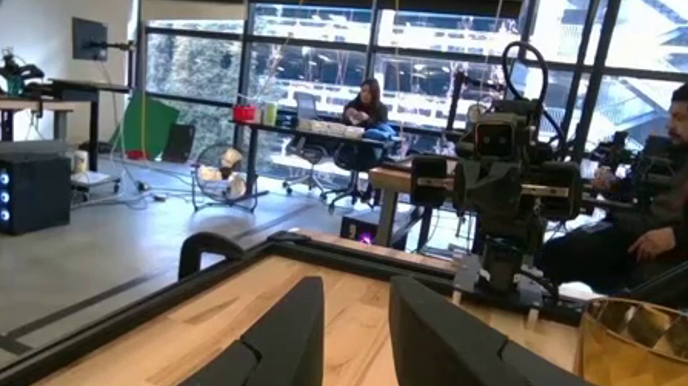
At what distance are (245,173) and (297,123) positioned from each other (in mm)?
830

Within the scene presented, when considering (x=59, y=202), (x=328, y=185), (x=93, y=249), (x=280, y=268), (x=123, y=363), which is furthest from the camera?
(x=328, y=185)

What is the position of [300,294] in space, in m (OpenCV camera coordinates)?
(-0.008, 0.019, 0.094)

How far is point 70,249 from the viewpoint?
3.09 metres

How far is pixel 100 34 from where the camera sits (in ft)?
14.71

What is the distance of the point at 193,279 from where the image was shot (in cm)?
66.0

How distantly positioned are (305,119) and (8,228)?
2.61 m

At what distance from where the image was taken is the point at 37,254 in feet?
9.69

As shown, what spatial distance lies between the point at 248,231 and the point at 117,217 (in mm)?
1100

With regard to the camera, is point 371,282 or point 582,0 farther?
point 582,0

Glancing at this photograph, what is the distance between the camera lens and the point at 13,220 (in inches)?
124.67

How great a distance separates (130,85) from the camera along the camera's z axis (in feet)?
16.27

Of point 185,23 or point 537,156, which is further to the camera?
point 185,23

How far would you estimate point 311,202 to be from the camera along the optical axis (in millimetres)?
5094

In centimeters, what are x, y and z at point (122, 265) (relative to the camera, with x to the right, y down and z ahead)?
(-137.7, 44.8, 299.1)

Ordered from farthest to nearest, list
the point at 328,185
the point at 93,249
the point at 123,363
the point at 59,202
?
the point at 328,185 → the point at 59,202 → the point at 93,249 → the point at 123,363

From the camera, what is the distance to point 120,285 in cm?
270.4

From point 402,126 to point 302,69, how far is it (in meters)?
1.17

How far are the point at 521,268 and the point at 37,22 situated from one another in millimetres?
4748

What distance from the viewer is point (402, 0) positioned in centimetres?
471.8

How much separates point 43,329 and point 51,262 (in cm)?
91.2

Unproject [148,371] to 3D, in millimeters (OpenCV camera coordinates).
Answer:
(-186, 170, 455)

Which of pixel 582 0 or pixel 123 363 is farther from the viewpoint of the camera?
pixel 582 0
